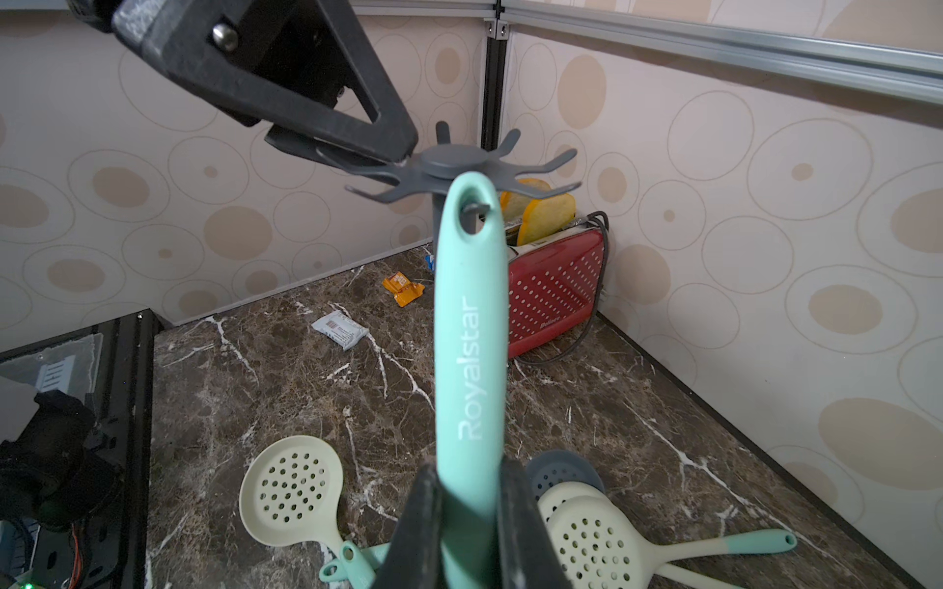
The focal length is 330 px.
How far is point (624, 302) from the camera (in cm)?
63.6
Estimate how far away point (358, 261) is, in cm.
78.7
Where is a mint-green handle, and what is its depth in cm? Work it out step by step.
Location: (469, 256)
Edge pixels: (435, 380), (506, 380)
Apparent span = 506 - 435 = 71 px
True span ≈ 1.9 cm
Depth = focal length × true span / apparent span = 330 × 1.9 / 71 = 8.8 cm
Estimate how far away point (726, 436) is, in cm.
48.7
